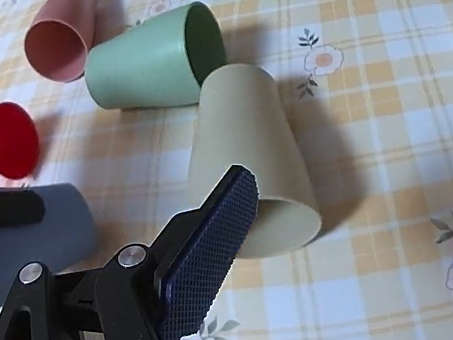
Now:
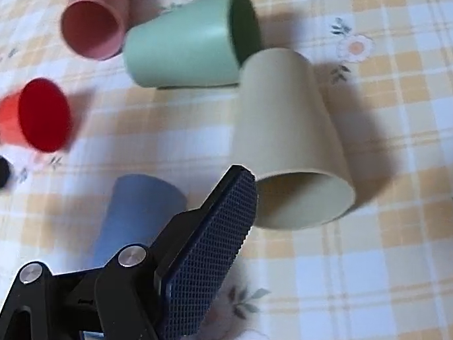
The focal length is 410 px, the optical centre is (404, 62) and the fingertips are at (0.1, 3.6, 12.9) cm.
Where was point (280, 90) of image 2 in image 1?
[241, 108]
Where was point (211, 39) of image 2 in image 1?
[173, 57]
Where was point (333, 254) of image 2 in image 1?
[304, 283]
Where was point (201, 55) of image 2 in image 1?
[163, 73]
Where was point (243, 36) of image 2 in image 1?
[204, 52]
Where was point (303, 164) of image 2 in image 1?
[265, 188]
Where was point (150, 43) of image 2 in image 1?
[112, 63]
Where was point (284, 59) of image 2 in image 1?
[246, 75]
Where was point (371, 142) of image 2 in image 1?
[340, 160]
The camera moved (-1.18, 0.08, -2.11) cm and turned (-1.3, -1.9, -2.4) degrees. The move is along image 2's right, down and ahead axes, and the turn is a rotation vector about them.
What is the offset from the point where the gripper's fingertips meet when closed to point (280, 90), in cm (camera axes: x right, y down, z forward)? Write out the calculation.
In image 1: (241, 108)
Lens distortion: too large to triangulate
Depth by eye ≈ 23.8 cm
Right of the camera ≈ -7.4 cm
Down from the camera ≈ 1.6 cm
Offset = (right, down, depth) - fingertips = (-7.4, 1.6, 23.8) - (0.1, 3.6, 12.9) = (-7.5, -2.0, 10.9) cm
If I closed now, would that point be between the fingertips? no
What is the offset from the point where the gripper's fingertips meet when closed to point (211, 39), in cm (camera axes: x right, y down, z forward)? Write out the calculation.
In image 1: (173, 57)
Lens distortion: too large to triangulate
Depth by eye ≈ 26.2 cm
Right of the camera ≈ -13.4 cm
Down from the camera ≈ -1.6 cm
Offset = (right, down, depth) - fingertips = (-13.4, -1.6, 26.2) - (0.1, 3.6, 12.9) = (-13.5, -5.2, 13.3) cm
If I closed now, would that point be between the fingertips? no
